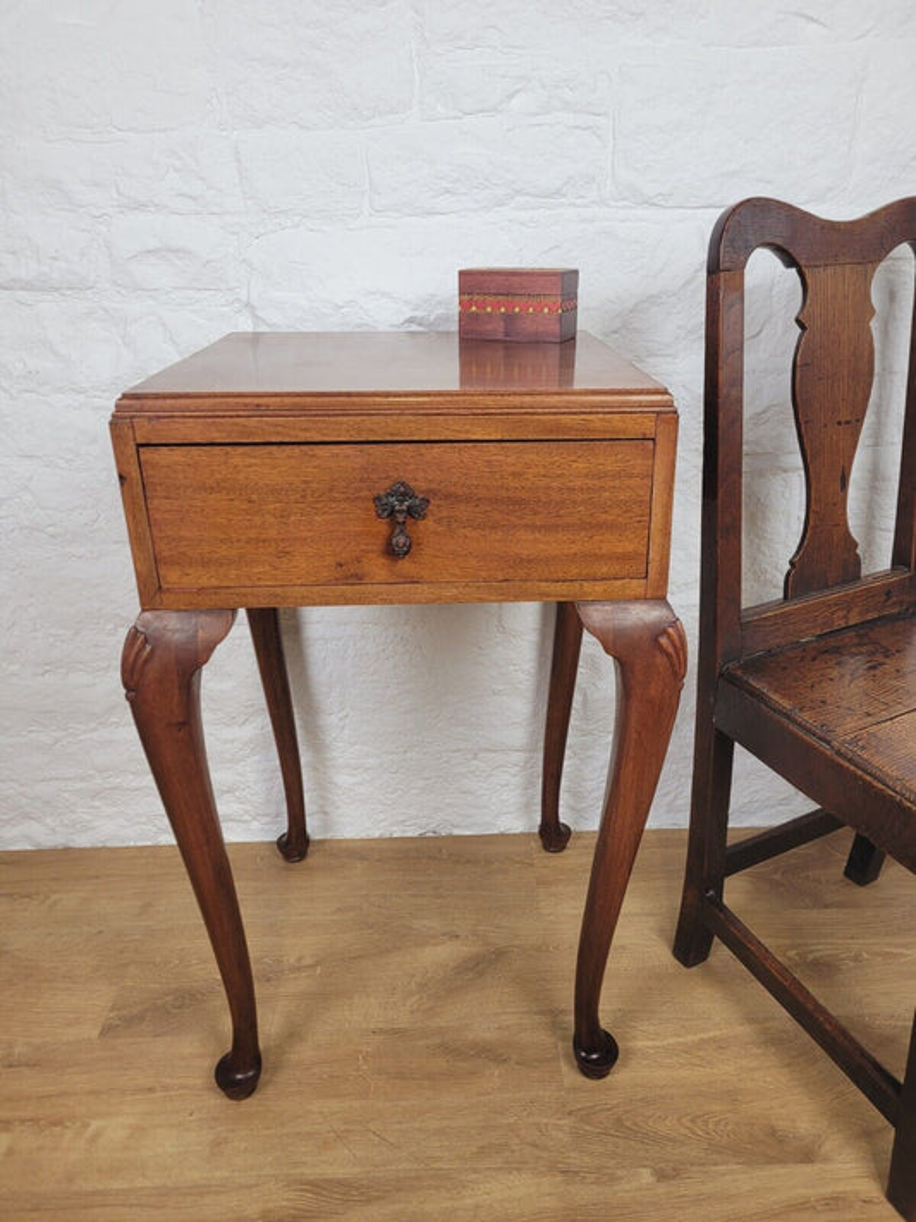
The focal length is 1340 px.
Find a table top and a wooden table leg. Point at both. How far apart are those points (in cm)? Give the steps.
Table top: pixel (389, 373), depth ≈ 119.3 cm
Wooden table leg: pixel (193, 803), depth ≈ 121.1 cm
Offset in the image plane ≈ 42.5 cm
Depth offset = 121.1 − 119.3 = 1.8 cm
Total distance = √(offset in the image plane² + depth offset²) = √(42.5² + 1.8²) = 42.5 cm
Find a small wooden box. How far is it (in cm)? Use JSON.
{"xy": [518, 303], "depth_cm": 133.3}
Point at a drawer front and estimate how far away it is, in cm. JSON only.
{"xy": [346, 523], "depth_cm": 113.6}
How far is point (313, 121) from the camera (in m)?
1.433
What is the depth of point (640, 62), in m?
1.428
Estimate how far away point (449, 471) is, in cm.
112.6
